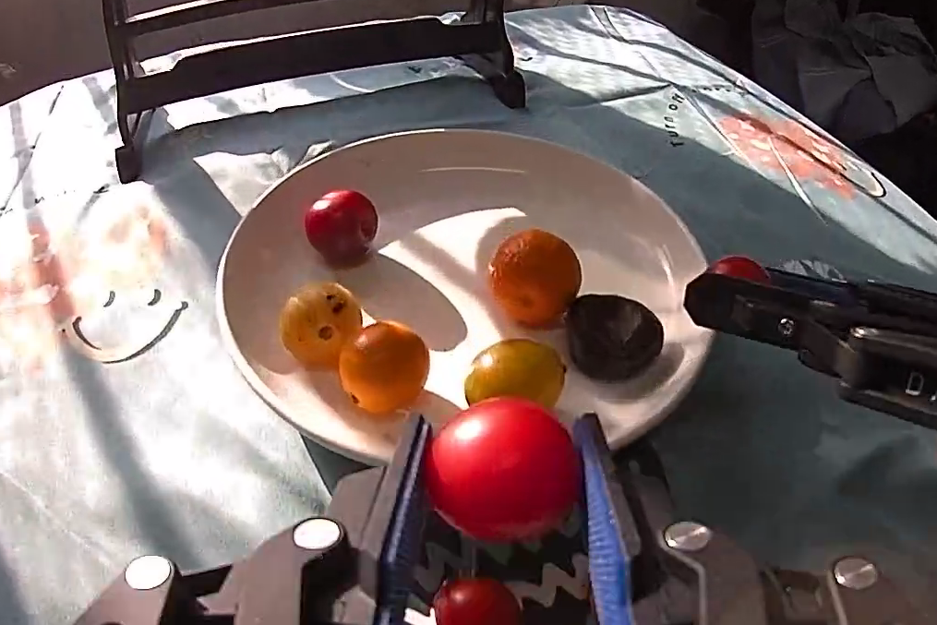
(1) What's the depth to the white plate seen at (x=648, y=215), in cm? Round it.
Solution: 34
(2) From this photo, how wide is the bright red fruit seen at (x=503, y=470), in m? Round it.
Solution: 0.03
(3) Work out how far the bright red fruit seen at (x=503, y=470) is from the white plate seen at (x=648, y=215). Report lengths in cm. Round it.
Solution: 26
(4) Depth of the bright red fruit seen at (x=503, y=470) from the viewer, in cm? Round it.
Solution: 10
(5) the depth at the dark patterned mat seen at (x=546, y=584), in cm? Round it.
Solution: 20
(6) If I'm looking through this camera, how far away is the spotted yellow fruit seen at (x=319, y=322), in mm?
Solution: 241
